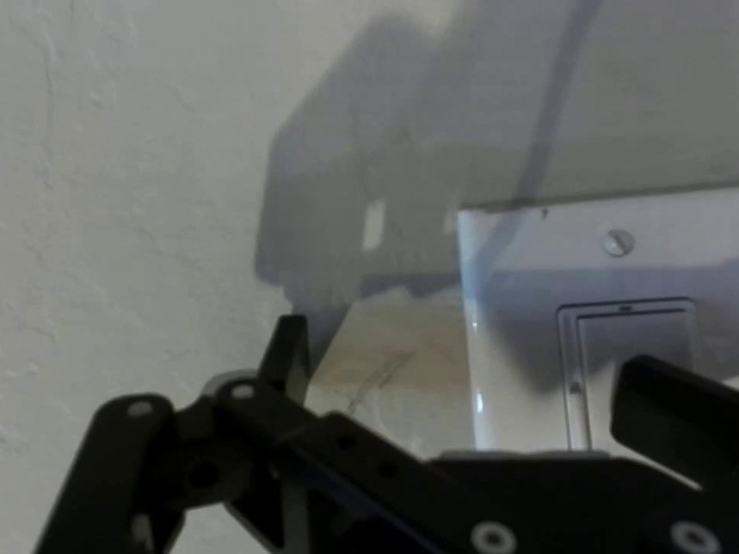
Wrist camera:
Judging from the image, how far is the white light switch plate near (700, 226) from the surface at (710, 329)? Measure in centimetres.
Approximately 2.5 cm.
Estimate how far from the lens the white light switch plate near (700, 226) is. Measure in centimetres.
It's about 14.2 cm away.
Give the depth of the surface at (710, 329) relative to the camera. Measure in centimetres.
Around 13.9 cm.
How far is the surface at (513, 362) from me, looking through this camera? Measure in centimetres.
About 14.4 cm.
What distance separates the surface at (1, 438) from the camera? Measure in centimetres.
Its depth is about 16.7 cm.
what is distance of the surface at (542, 333) to the camera
Measure in centimetres.
I'd say 14.4 cm.
How do the surface at (172, 130) and the surface at (548, 266) compare, which is closer to the camera?
Closer: the surface at (548, 266)
